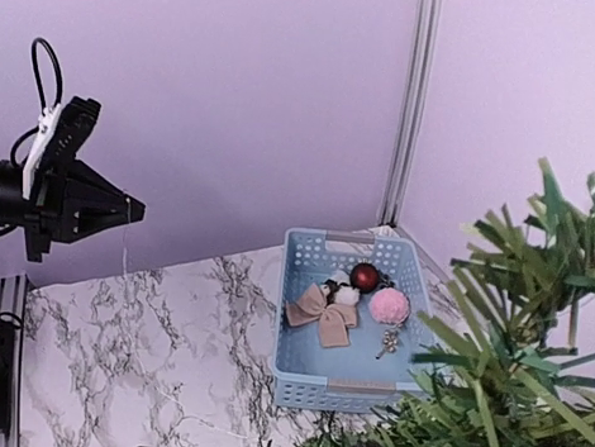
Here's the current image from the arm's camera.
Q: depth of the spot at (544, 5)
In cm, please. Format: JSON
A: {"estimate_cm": 49.6}
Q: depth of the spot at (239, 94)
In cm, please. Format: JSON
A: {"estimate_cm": 66.4}
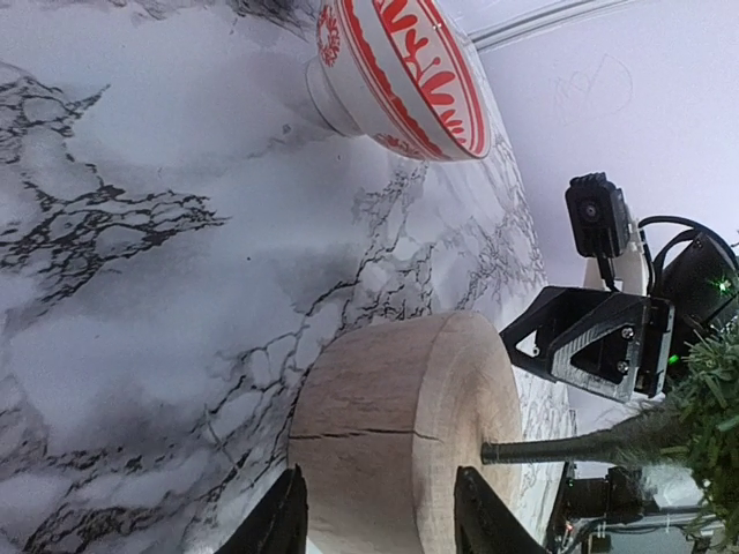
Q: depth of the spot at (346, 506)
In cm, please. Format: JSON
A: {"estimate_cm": 10.2}
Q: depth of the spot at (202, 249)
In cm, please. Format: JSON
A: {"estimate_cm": 11.0}
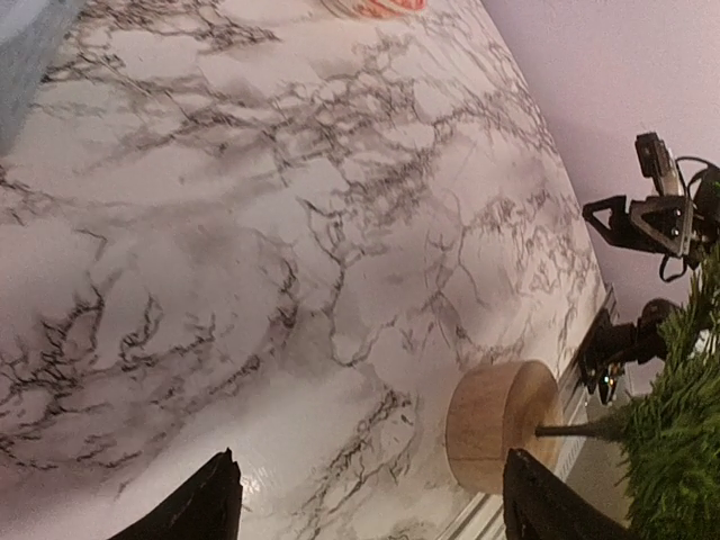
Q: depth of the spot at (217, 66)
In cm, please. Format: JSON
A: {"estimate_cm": 20.0}
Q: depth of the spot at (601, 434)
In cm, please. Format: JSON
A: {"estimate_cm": 20.9}
